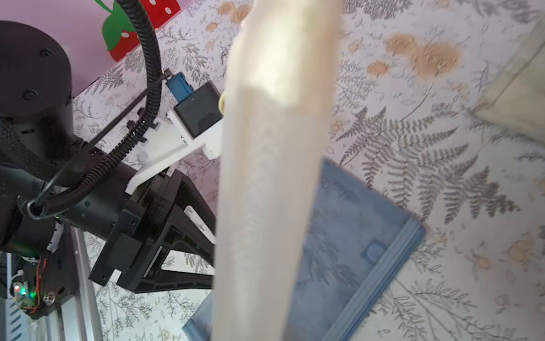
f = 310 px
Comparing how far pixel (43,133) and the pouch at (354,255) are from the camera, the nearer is pixel (43,133).
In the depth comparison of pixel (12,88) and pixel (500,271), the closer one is pixel (12,88).
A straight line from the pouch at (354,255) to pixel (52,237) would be 378 mm long.
